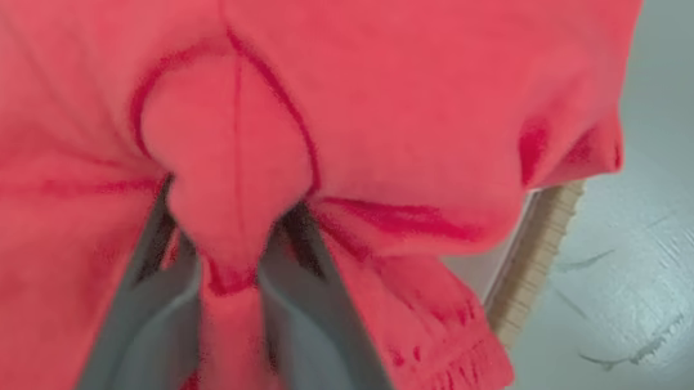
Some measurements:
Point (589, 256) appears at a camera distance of 15.5 inches.
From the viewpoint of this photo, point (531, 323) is 15.4 inches away.
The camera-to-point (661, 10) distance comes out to 15.6 inches.
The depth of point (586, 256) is 15.5 inches.
